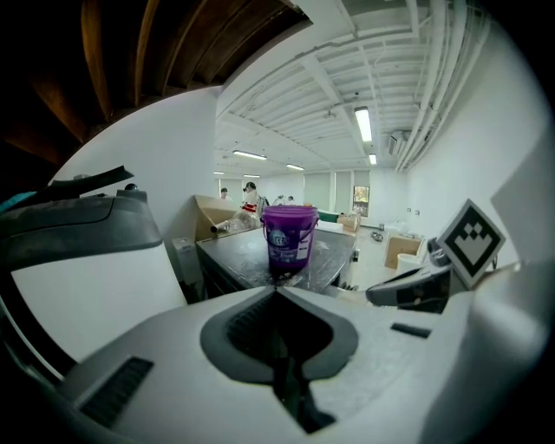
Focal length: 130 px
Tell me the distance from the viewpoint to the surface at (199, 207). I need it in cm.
Maybe 112.8cm.
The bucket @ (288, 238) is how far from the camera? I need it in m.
About 0.326m from the camera.
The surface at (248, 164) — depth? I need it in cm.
Around 520.3cm.
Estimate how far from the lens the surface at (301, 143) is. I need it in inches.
Roughly 132.7in.
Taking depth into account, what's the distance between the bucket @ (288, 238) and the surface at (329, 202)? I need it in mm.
Just about 5560mm.
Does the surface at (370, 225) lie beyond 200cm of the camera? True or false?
true
